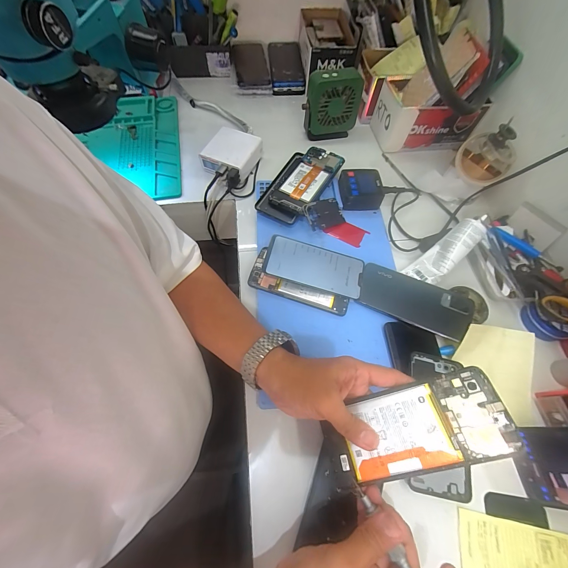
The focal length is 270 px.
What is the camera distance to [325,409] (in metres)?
0.244

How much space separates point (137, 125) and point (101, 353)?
551 mm

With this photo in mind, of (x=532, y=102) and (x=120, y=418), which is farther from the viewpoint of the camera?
(x=532, y=102)

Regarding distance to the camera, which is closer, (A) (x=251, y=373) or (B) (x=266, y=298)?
(A) (x=251, y=373)

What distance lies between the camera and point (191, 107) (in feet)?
1.958

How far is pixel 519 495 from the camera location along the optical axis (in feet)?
1.020

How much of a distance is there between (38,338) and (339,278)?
330 mm

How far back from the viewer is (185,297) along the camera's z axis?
0.343 metres

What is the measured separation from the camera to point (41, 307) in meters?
0.167

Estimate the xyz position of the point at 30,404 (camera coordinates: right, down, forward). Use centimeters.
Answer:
(-15.3, 7.2, 16.1)

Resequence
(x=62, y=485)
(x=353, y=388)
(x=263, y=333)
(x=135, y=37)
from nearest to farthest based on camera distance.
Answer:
(x=62, y=485) < (x=353, y=388) < (x=263, y=333) < (x=135, y=37)

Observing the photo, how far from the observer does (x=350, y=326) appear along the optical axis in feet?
1.248

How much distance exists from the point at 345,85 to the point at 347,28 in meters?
0.348

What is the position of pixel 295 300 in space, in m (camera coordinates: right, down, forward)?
(0.017, 0.024, 0.390)

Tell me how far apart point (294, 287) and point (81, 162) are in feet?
0.899

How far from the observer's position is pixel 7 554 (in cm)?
16.1

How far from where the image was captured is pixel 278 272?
386 millimetres

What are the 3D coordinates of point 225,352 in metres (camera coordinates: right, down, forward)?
(-0.071, 0.083, 0.325)

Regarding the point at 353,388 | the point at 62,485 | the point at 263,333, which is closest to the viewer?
the point at 62,485

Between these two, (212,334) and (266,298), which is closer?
(212,334)

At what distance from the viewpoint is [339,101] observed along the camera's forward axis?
19.49 inches

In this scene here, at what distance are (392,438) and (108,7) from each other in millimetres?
609

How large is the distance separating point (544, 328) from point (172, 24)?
2.948 feet
